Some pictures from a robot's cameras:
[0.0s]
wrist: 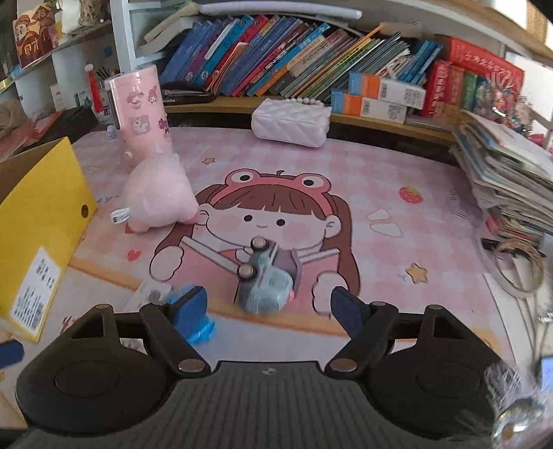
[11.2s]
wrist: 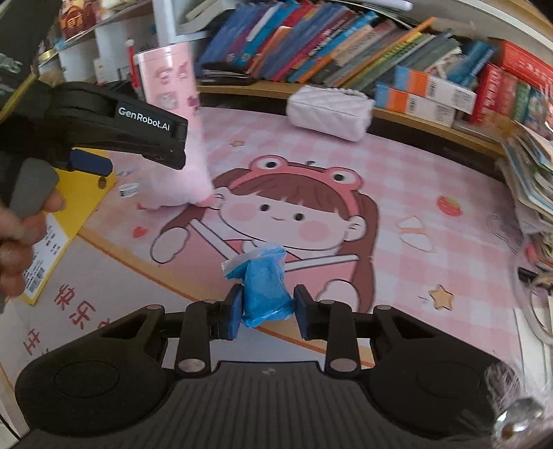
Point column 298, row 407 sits 0.043 m from the camera.
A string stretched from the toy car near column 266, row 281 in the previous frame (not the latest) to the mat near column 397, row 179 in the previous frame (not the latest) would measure 0.279 m.
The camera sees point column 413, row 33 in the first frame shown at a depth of 0.359 m.
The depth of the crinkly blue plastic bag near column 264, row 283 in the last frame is 0.130 m.
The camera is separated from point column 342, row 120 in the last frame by 0.334 m.
